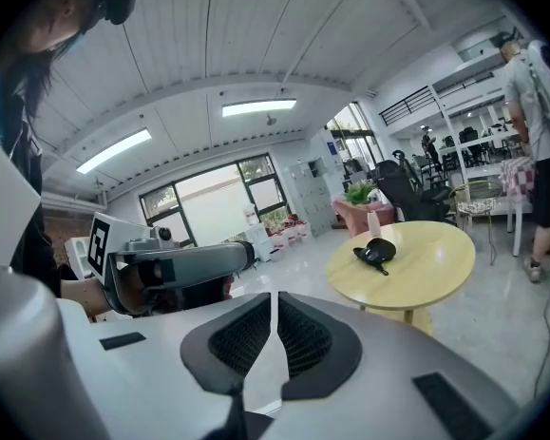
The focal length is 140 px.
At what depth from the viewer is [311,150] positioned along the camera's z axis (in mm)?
4027

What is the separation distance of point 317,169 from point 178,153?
3285 mm

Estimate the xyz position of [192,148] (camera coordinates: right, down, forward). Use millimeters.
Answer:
(-1767, -1538, 2676)

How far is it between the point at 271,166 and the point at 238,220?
68.61 inches

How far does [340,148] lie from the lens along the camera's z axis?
472.5 centimetres

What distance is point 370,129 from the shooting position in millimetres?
5516

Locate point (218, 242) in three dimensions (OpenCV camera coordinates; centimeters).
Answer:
(-137.8, 54.9, 332.5)

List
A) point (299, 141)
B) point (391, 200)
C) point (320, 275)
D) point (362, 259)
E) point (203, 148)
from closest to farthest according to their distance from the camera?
point (362, 259) < point (391, 200) < point (320, 275) < point (203, 148) < point (299, 141)

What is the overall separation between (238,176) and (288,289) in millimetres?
2940

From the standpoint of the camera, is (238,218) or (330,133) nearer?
(238,218)

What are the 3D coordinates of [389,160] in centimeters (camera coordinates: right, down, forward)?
(108.1, -56.9, 109.6)

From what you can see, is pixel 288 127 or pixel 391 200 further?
pixel 288 127

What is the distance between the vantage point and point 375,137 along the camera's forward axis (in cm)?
546.6

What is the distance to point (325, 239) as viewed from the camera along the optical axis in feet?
9.996

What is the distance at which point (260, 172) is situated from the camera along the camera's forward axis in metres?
3.792

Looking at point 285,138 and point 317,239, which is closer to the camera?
point 317,239

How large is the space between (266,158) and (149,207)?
10.881 feet

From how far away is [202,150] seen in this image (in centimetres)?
294.3

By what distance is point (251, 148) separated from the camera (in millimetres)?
3444

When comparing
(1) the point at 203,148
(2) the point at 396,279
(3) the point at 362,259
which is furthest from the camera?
(1) the point at 203,148

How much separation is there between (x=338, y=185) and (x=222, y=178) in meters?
3.099

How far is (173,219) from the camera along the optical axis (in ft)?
9.953

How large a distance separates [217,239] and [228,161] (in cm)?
199.8
